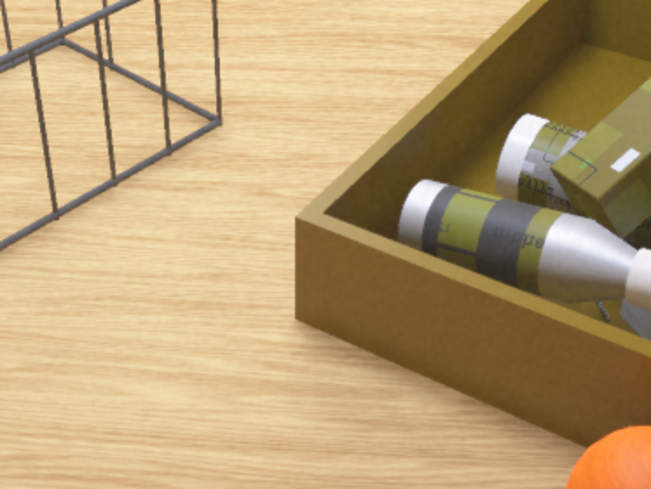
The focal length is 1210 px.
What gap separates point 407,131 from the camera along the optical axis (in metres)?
0.728

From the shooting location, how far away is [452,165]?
81.3 centimetres

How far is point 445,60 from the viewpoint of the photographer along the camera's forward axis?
0.945 m

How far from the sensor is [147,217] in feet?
2.568

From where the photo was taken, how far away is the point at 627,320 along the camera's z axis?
0.704 metres

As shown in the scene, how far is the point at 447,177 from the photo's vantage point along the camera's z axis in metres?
0.813

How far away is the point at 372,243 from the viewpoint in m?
0.644

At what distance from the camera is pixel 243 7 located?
1.010 metres

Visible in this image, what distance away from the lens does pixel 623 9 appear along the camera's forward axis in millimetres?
927
